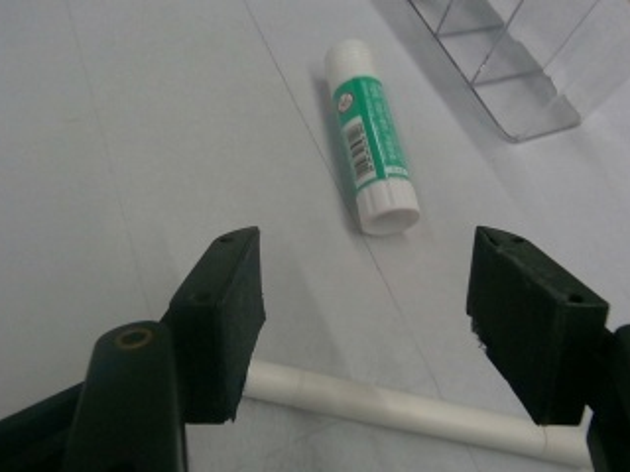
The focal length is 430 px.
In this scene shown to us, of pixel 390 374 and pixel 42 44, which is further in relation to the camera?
pixel 42 44

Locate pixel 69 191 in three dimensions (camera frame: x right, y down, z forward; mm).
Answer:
(-101, -18, 178)

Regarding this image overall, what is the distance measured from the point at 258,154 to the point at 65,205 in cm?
8.3

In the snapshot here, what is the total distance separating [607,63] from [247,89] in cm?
16.9

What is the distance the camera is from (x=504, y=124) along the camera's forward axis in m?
0.231

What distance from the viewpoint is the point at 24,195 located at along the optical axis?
175mm

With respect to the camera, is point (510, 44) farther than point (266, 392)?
Yes

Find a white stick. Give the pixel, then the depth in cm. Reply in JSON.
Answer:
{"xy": [404, 406], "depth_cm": 14.9}

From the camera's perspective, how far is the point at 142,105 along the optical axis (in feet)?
0.670

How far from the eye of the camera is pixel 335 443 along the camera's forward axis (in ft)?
0.496

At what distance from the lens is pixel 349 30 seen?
0.250 m

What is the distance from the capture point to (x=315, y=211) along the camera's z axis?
0.192m

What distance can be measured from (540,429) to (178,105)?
20.6cm

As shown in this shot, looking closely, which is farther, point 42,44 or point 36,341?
point 42,44

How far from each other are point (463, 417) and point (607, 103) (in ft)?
0.722

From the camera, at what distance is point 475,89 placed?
241mm

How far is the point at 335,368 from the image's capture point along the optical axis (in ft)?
0.535

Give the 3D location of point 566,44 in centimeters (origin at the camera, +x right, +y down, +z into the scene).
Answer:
(10.9, -8.3, 18.0)
